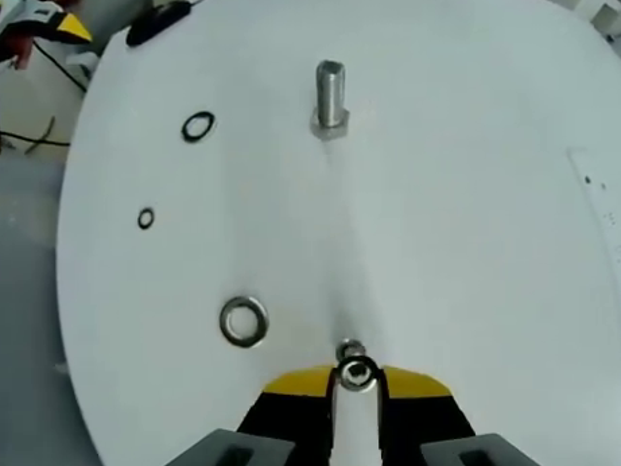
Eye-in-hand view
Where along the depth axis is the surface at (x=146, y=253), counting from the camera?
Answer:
It's about 20.7 cm away.
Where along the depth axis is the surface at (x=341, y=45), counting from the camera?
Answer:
It's about 25.8 cm away.
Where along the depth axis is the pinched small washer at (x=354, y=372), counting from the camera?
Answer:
It's about 11.6 cm away.
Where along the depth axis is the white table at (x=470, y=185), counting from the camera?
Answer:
It's about 20.6 cm away.
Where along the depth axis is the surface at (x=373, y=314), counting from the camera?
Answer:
It's about 18.4 cm away.
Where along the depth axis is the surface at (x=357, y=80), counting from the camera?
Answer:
It's about 24.1 cm away.
